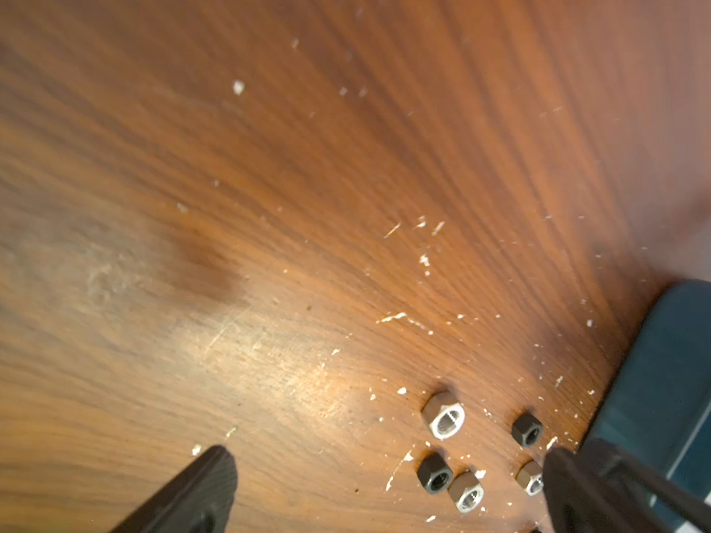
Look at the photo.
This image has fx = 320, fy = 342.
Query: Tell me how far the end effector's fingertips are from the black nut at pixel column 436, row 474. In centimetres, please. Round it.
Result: 14cm.
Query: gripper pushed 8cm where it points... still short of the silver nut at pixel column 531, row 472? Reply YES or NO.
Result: YES.
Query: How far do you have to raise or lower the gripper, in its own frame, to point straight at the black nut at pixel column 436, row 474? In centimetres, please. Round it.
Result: 12cm down.
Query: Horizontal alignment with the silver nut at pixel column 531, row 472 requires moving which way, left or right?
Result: Right.
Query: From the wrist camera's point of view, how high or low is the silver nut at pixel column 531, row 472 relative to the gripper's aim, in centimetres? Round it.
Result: 18cm down.
